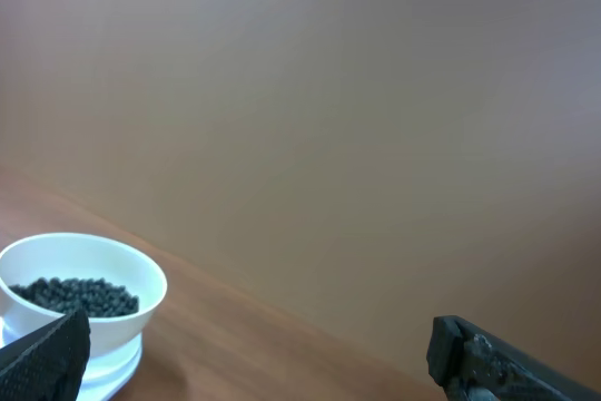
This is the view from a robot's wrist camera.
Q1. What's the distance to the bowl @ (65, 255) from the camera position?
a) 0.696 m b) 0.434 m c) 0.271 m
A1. b

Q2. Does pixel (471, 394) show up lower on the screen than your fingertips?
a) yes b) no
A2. a

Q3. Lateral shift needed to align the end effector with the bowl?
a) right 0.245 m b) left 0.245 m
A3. b

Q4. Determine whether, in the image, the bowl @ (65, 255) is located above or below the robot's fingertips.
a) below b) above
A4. b

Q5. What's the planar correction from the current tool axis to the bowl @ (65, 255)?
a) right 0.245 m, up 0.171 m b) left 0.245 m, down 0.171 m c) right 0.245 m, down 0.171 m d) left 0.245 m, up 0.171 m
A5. b

